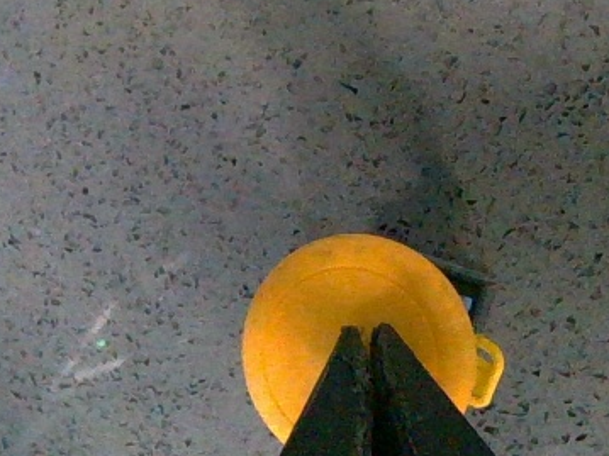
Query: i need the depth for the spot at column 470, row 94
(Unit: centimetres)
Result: 17.4
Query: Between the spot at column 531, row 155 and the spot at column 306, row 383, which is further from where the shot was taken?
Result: spot at column 531, row 155
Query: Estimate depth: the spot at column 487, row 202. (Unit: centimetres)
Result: 17.3
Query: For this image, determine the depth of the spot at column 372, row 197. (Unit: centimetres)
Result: 18.2
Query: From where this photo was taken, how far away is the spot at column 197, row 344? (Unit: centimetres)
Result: 19.8
